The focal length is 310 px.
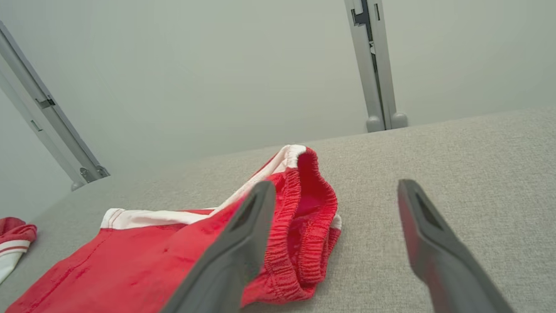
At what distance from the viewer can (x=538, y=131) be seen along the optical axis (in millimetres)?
317

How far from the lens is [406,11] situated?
2.135 ft

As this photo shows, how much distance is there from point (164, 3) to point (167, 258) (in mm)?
750

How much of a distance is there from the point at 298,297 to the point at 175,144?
0.902m

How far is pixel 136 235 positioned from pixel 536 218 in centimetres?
40.4

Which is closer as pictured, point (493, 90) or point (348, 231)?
point (348, 231)

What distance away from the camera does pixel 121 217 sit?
0.413 m

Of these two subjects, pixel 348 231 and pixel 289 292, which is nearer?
pixel 289 292

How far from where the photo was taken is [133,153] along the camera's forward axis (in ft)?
3.675

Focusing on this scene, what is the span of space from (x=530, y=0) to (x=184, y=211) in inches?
29.40

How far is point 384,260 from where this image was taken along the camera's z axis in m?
0.239

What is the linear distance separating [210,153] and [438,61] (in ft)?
2.307

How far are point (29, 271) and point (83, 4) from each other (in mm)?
739

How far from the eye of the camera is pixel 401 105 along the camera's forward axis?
2.487 feet

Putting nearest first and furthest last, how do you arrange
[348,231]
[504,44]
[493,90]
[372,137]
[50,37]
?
[348,231]
[372,137]
[504,44]
[493,90]
[50,37]

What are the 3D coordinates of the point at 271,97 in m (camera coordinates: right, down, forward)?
(-0.014, -0.160, 0.862)

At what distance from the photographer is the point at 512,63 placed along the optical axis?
2.048 ft

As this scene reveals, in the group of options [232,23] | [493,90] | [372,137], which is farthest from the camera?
[232,23]

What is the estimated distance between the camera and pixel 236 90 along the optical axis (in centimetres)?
88.5

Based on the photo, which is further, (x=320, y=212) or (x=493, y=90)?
(x=493, y=90)

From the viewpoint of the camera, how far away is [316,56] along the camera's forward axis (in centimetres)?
76.9

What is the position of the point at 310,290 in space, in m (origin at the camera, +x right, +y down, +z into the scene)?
(0.025, 0.100, 0.229)

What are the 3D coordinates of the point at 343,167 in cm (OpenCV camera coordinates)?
(8.2, 1.4, 38.0)
